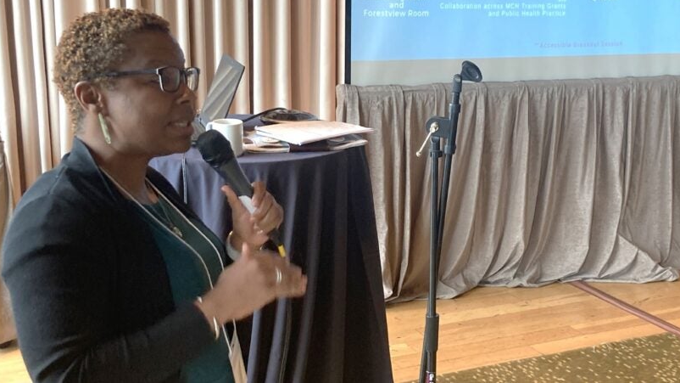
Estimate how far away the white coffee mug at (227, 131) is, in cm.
205.1
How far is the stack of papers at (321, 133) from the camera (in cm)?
225.6
